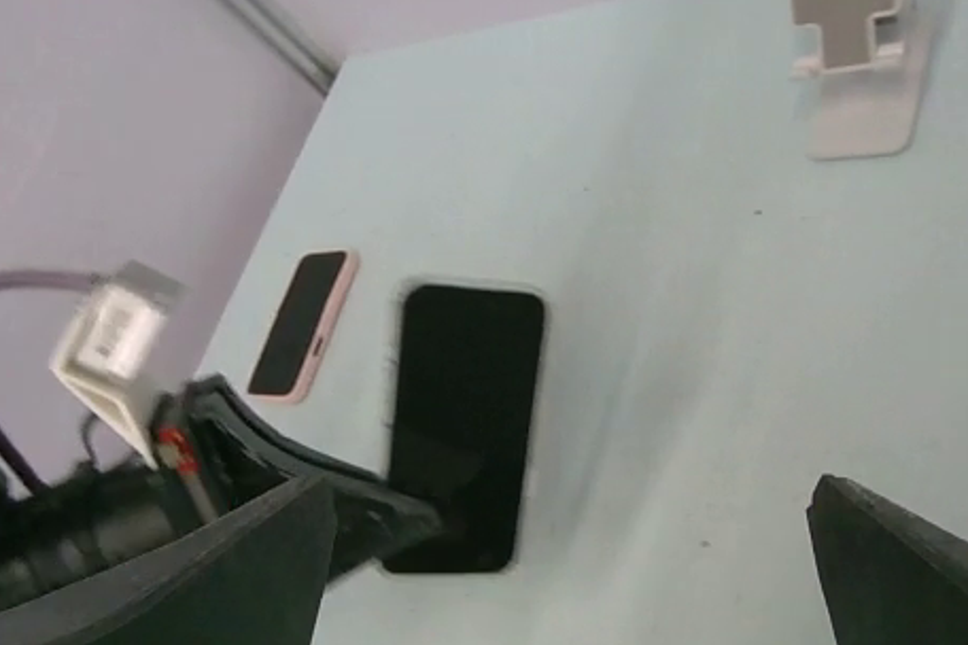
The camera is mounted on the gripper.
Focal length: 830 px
> How should I move, left or right, to get my gripper in line with the phone stand at [867, 66]? Use a full sentence.
With the gripper as reference, the phone stand at [867, 66] sits to the right.
> What's the camera's distance to the phone stand at [867, 66]? Use a full sentence.
The depth of the phone stand at [867, 66] is 490 millimetres.
